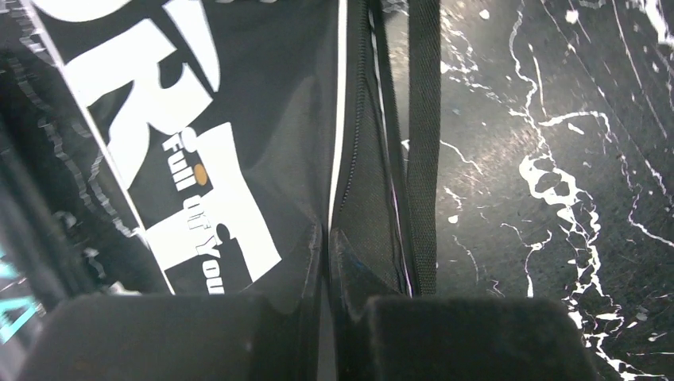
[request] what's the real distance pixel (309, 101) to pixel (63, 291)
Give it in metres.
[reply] approx. 0.206 m
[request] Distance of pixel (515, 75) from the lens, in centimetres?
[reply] approx. 20.6 cm
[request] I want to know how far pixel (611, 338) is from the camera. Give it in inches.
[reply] approx. 9.2 in
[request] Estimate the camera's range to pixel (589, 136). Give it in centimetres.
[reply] approx. 20.9 cm
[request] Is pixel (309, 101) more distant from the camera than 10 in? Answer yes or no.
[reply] no
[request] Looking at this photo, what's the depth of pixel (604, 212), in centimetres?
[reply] approx. 21.7 cm
